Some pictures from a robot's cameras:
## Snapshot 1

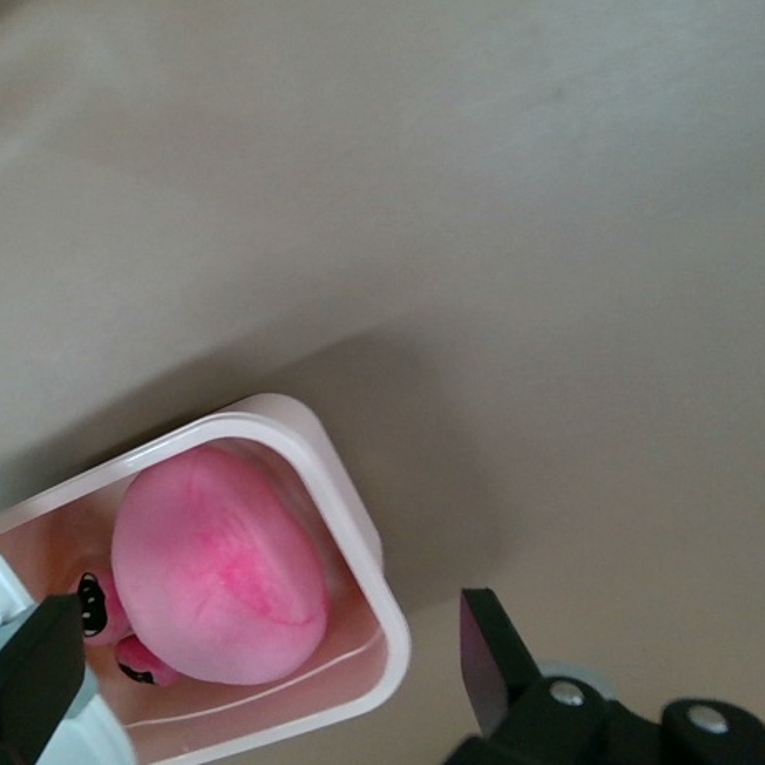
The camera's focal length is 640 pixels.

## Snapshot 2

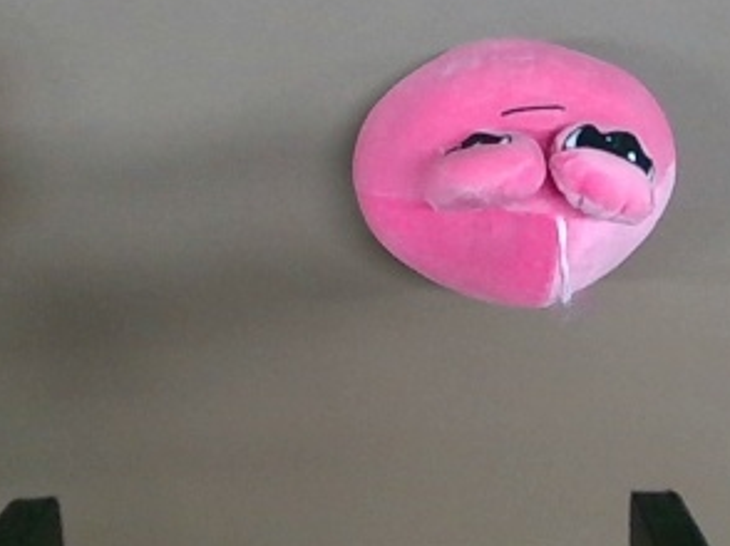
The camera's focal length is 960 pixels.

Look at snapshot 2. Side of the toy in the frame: right.
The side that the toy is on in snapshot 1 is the left.
